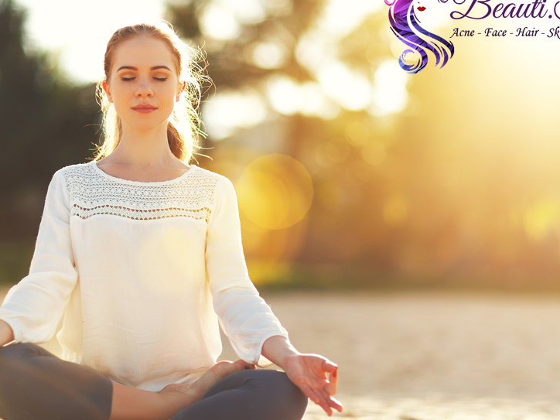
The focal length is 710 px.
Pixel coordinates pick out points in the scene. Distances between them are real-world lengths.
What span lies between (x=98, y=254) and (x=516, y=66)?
51.6 feet

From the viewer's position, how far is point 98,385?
242 cm

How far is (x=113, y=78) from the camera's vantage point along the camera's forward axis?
2716mm

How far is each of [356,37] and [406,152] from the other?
11.3 ft

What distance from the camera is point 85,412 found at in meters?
2.43

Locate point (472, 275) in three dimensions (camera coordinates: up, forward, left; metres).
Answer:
(-1.66, 18.06, -4.87)

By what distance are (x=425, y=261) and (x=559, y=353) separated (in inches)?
443

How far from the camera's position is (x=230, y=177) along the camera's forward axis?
19.1 m

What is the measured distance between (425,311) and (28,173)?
9.51m

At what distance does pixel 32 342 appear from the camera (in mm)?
2471

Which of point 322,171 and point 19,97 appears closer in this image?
point 19,97

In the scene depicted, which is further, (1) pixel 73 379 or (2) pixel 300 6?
(2) pixel 300 6

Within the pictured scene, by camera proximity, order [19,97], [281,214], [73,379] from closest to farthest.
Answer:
[73,379] → [19,97] → [281,214]

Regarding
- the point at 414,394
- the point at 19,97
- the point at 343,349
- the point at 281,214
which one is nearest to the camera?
the point at 414,394

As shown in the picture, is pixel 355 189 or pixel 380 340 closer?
pixel 380 340

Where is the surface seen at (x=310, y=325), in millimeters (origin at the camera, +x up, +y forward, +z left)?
(-1501, 9245, -397)

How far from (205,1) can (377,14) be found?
444 centimetres

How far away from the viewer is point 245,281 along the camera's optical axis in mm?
2685

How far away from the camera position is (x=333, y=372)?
2357 mm

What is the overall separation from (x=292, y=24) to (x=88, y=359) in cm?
1688

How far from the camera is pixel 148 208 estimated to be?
8.66ft

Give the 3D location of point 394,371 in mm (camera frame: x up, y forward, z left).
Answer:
(-1466, 6460, -1041)

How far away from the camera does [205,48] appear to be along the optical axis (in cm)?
1786
